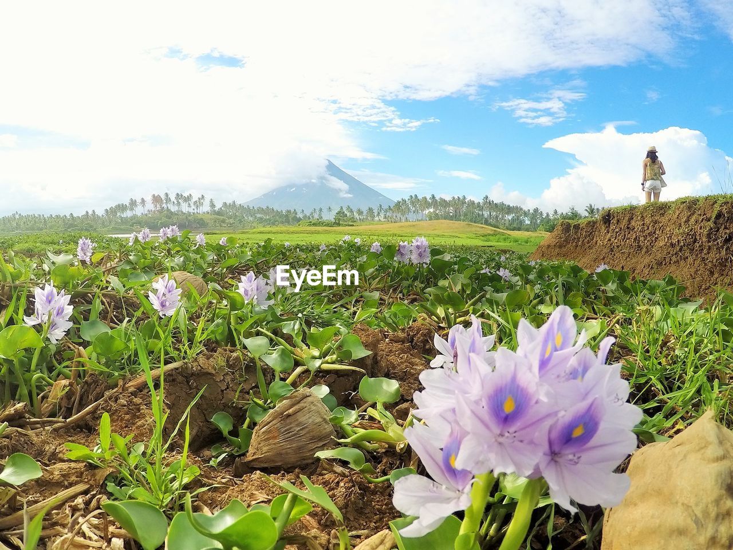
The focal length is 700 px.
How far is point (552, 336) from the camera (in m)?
0.376
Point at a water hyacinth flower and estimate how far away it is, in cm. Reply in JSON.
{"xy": [521, 420], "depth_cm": 35.2}
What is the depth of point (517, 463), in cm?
34.8
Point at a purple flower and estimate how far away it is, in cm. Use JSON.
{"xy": [505, 419], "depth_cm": 35.3}
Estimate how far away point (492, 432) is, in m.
0.352
